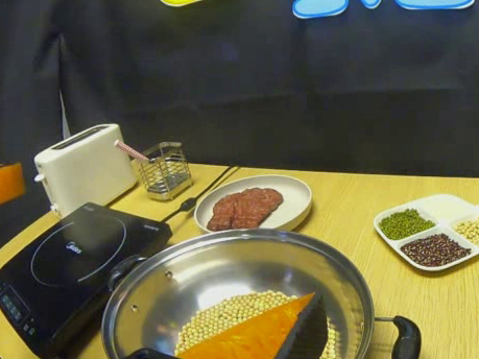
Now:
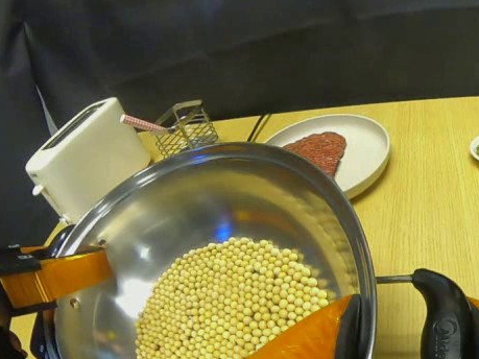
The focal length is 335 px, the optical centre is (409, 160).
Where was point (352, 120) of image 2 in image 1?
[290, 181]
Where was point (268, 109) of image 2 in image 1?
[236, 162]
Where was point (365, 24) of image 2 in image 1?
[323, 99]
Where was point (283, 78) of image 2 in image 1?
[253, 137]
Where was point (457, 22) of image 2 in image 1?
[402, 104]
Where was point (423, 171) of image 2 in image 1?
[329, 232]
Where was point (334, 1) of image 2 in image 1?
[300, 76]
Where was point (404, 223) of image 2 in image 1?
hidden
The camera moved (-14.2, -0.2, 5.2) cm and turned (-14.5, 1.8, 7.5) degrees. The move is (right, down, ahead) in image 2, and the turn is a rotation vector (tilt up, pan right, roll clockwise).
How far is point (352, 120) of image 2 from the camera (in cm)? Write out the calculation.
Match in image 1: (290, 181)
Lens distortion: too large to triangulate
Depth by eye ≈ 51.6 cm
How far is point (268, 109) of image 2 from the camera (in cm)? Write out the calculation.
Match in image 1: (236, 162)
Lens distortion: too large to triangulate
Depth by eye ≈ 63.7 cm
